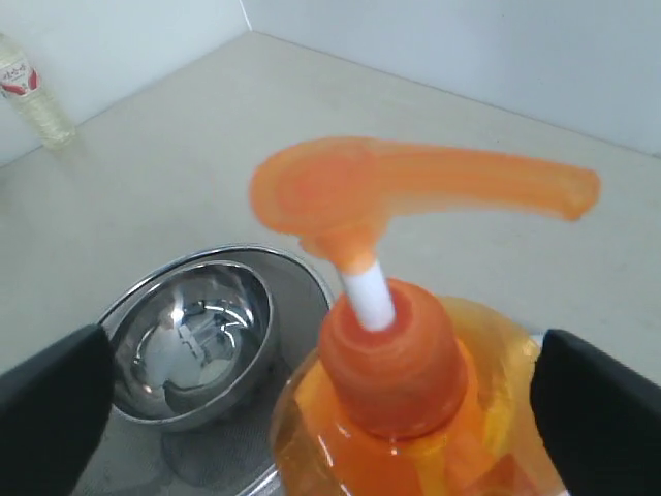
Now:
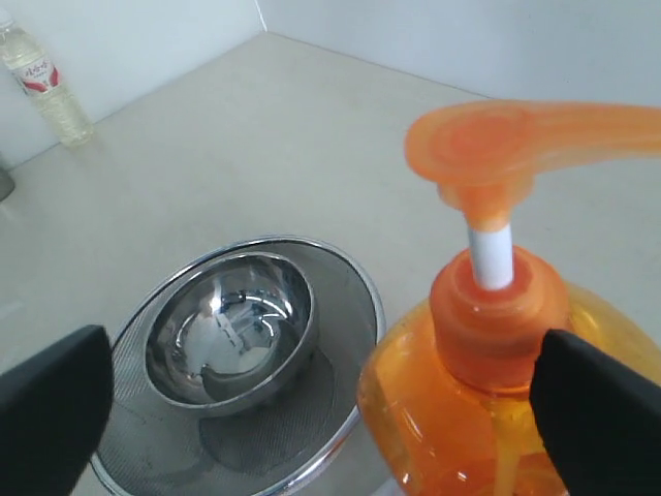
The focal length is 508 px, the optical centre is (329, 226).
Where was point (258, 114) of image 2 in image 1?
[239, 115]
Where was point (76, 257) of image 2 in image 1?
[52, 263]
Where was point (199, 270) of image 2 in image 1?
[158, 281]
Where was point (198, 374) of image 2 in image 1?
[161, 386]
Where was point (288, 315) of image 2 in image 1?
[250, 326]
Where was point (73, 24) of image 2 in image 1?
[52, 26]
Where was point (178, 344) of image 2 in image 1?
[137, 358]
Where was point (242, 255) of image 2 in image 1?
[202, 265]
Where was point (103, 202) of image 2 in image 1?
[82, 206]
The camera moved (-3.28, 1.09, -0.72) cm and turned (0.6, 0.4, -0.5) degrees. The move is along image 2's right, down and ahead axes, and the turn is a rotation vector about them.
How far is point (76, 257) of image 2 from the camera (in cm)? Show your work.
In image 1: (52, 263)
Lens distortion: small
Corrected for the turn = (52, 263) rotated by (-0.6, -0.4, 0.5) degrees = (47, 266)
Disparity in x = 47 - 76 = -29 px
Pixels from centre = 47 - 329 = -282 px
Depth = (focal length × move right - pixels from centre × move ahead) / disparity = (508 × (-3.28) - (-282) × (-0.72)) / (-29) = (-1666.24 - 203.04) / (-29) = -1869.28 / (-29) = 64.5 cm
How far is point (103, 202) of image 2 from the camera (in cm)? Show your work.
In image 1: (82, 206)
Lens distortion: small
Corrected for the turn = (82, 206) rotated by (-0.6, -0.4, 0.5) degrees = (78, 209)
Disparity in x = 78 - 103 = -25 px
Pixels from centre = 78 - 329 = -251 px
Depth = (focal length × move right - pixels from centre × move ahead) / disparity = (508 × (-3.28) - (-251) × (-0.72)) / (-25) = (-1666.24 - 180.72) / (-25) = -1846.96 / (-25) = 73.9 cm
